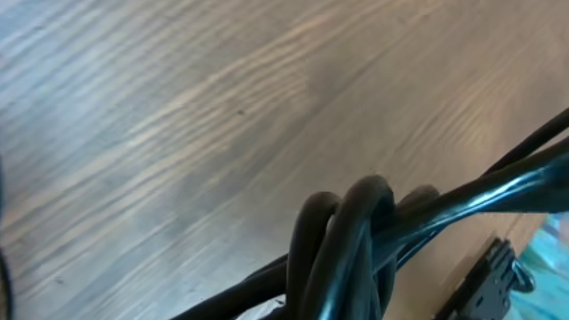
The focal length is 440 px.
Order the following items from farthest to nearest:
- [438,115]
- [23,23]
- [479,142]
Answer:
[479,142], [438,115], [23,23]

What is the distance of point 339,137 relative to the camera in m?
0.427

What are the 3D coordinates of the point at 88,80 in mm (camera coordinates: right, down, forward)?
(-136, -55, 317)

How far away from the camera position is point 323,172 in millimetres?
419

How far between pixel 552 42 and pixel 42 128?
0.644 meters

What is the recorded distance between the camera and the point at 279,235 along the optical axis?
0.396 m

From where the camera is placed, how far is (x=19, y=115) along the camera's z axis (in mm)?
297

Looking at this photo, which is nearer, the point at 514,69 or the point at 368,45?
the point at 368,45

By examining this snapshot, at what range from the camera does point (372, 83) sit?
0.446 metres

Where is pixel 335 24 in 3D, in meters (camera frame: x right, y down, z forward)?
(0.050, -0.129, 0.422)

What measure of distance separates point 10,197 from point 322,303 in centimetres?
29.0

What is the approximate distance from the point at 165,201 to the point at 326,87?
0.594 feet

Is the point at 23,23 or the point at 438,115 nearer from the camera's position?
the point at 23,23

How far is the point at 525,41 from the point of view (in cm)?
57.7

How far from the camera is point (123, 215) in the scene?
330 mm

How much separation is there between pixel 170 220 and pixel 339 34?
23.3 centimetres

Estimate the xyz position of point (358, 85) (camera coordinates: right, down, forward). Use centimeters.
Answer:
(7.5, -7.4, 43.7)

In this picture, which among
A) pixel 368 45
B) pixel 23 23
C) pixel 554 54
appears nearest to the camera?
pixel 23 23

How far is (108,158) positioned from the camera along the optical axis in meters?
0.324

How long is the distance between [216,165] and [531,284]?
1.456 ft

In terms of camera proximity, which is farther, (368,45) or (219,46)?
(368,45)

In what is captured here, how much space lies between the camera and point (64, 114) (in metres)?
0.310

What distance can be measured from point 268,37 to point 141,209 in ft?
0.586
